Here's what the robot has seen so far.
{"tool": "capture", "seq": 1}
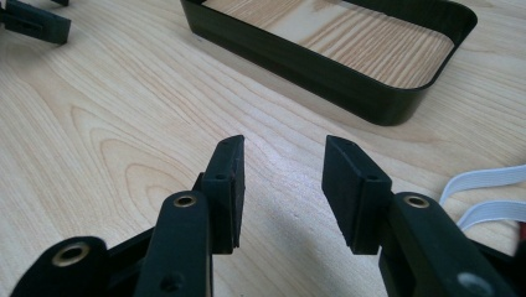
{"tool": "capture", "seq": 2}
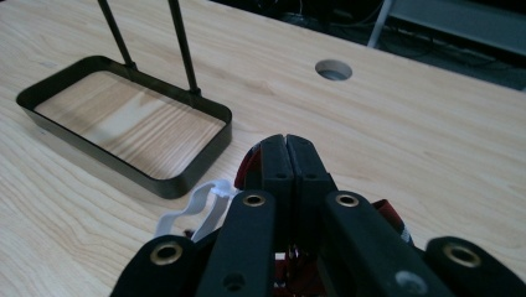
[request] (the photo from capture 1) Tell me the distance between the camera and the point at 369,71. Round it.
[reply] 17 cm.
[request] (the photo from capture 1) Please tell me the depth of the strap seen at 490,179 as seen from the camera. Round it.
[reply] 13 cm.
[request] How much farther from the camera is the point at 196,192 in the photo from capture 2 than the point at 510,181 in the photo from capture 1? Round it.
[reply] 9 cm.
